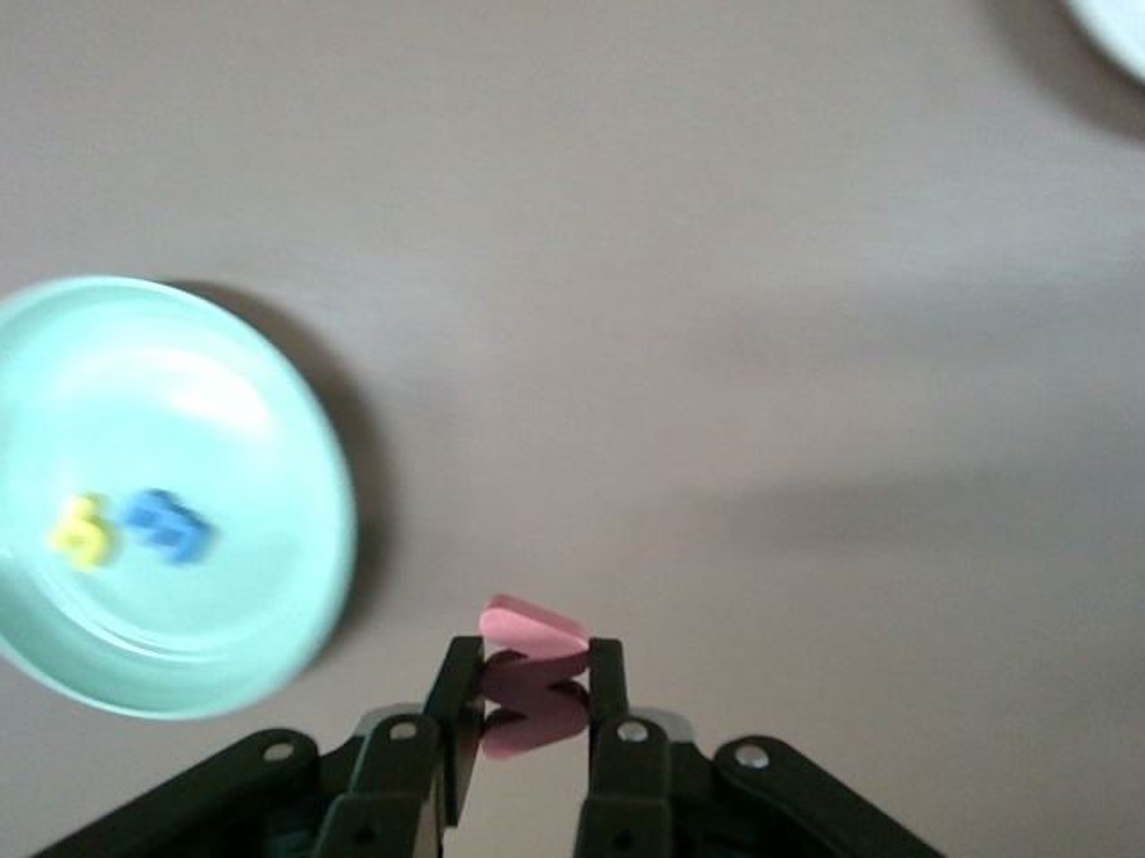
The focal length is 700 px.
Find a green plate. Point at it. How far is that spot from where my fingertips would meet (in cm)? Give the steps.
Where the fingertips would meet: pixel (534, 698), depth ≈ 16.4 cm
Green plate: pixel (136, 388), depth ≈ 31.4 cm
Ahead = object depth − fingertip depth = 31.4 − 16.4 = 15.0 cm
Right of the fingertips ≈ -19.1 cm
Down from the fingertips ≈ -8.4 cm
Straight-line distance = √(ahead² + right² + down²) = √(15.0² + (-19.1)² + (-8.4)²) = 25.7 cm
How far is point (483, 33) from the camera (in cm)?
28.1
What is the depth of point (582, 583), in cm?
31.3
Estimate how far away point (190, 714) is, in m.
0.314
